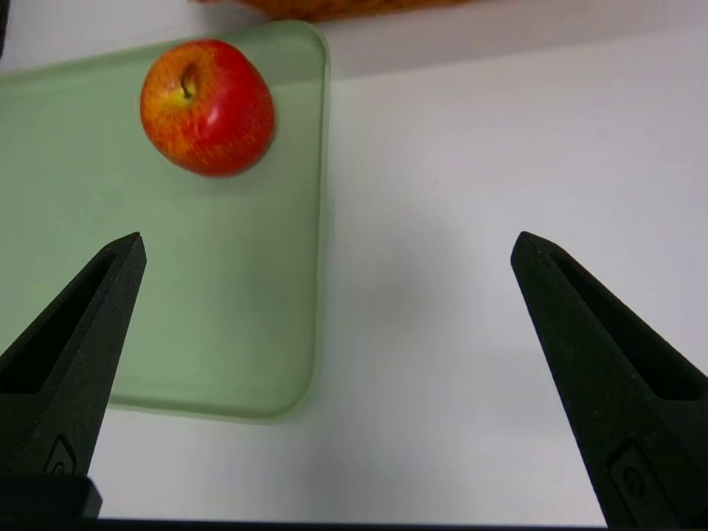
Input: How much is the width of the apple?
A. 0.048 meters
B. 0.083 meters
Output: B.
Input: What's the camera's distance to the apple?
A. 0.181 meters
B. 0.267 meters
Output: B.
